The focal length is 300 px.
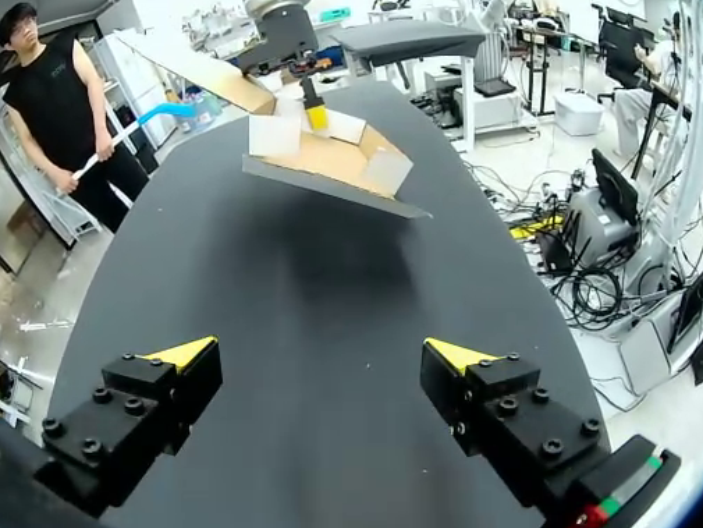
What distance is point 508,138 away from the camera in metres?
1.682

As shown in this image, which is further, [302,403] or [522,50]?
[522,50]

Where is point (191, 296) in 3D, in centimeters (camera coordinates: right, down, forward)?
(-19.9, 4.4, 32.8)

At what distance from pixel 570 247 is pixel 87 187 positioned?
2.027 m

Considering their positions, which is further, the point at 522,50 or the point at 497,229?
the point at 522,50

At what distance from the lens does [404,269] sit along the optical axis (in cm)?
29.4

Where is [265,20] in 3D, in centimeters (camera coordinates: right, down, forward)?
(-10.7, -32.1, 27.7)

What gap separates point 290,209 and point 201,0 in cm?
508.0

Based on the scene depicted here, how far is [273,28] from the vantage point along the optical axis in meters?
0.281

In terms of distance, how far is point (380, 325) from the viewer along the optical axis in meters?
0.262

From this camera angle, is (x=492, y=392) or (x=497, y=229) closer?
(x=492, y=392)

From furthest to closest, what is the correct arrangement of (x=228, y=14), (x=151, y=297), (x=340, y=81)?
(x=228, y=14), (x=340, y=81), (x=151, y=297)

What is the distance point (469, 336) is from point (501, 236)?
4.88 inches

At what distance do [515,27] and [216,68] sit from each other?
210.6 centimetres

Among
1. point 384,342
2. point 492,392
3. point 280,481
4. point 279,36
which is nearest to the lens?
point 492,392

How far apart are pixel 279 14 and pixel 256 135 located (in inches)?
9.03

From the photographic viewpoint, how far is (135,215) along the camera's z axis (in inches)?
20.07

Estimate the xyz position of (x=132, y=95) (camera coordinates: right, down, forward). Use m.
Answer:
(-2.795, -2.141, 2.539)

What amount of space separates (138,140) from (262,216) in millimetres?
3801

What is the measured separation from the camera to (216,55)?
316.5cm

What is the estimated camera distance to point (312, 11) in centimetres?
312.3

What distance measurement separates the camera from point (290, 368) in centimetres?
25.1

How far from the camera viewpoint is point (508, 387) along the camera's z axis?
0.229 ft
